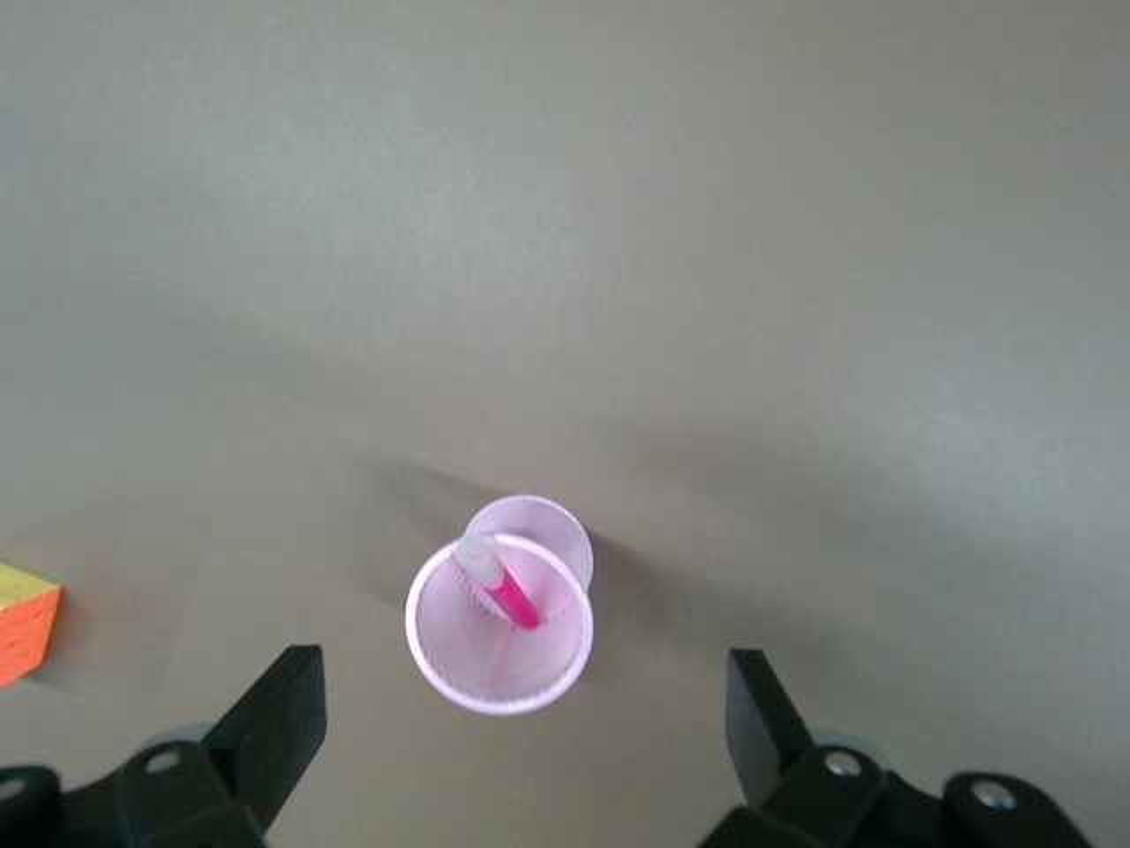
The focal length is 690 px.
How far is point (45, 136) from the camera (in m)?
0.405
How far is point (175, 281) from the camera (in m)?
0.411
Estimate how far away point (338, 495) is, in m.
0.421
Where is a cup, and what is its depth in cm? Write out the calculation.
Position in the image: (530, 670)
Endpoints: (435, 688), (587, 535)
Apparent size = sqrt((587 - 435)**2 + (688 - 535)**2) = 216 px
Actual size ~ 11.8 cm
Distance = focal length * actual size / apparent size = 690 * 11.8 / 216 = 37.7 cm
